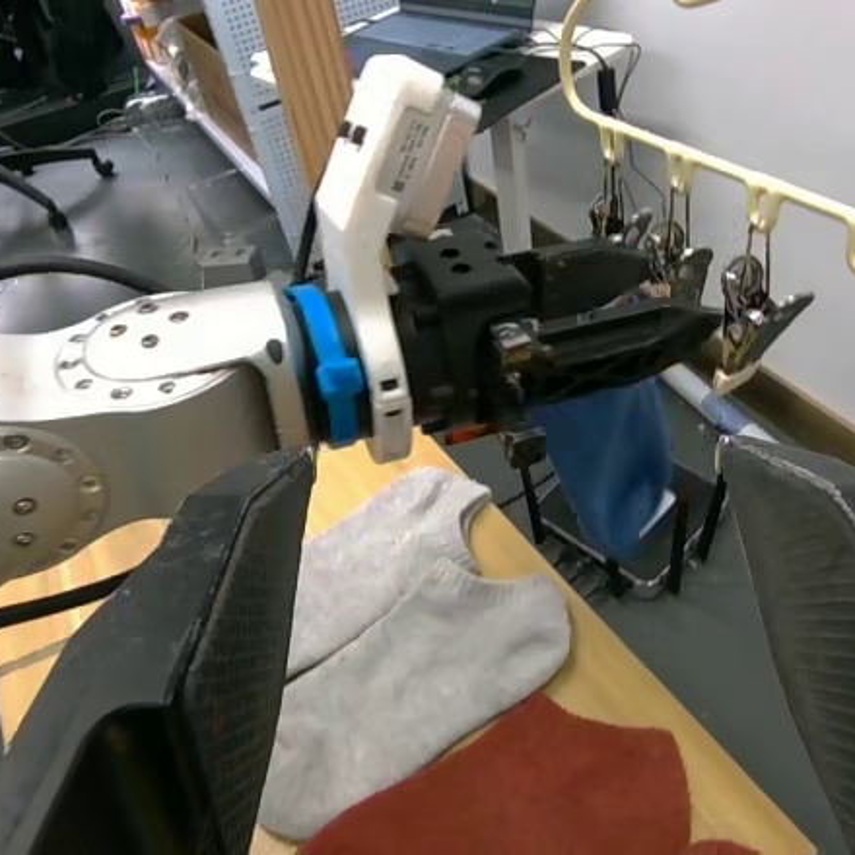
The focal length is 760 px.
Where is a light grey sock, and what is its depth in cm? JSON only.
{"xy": [467, 646], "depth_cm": 39.9}
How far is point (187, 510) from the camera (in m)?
0.081
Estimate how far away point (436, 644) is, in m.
0.401
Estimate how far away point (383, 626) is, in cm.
41.1
